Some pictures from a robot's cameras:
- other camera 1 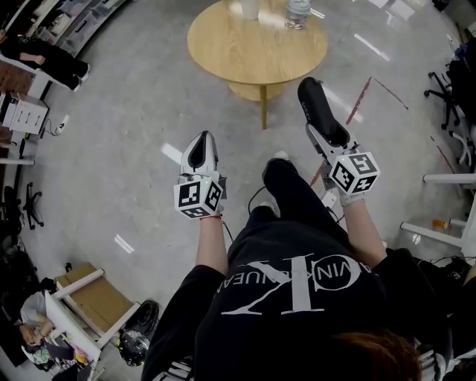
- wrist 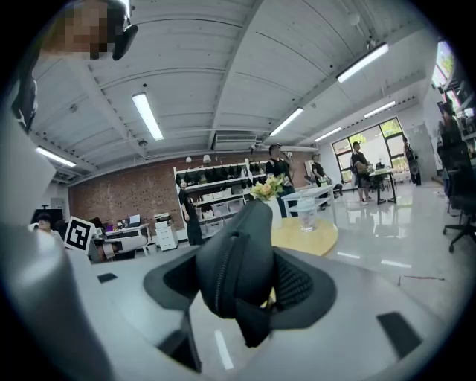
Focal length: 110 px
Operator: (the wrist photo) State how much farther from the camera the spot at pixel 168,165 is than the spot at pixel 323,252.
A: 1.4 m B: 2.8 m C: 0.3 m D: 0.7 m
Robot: B
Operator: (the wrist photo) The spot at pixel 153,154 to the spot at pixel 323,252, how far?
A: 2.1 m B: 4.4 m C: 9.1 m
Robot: B
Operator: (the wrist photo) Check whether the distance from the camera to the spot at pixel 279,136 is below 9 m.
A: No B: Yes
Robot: B
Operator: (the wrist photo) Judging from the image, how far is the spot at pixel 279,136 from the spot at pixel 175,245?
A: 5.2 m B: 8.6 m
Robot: A
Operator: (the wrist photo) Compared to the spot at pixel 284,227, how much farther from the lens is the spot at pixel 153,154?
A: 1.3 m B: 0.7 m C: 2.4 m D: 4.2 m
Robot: C
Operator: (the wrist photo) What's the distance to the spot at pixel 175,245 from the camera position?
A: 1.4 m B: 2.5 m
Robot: B
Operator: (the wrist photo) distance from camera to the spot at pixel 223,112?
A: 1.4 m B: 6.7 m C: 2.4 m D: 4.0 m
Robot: C
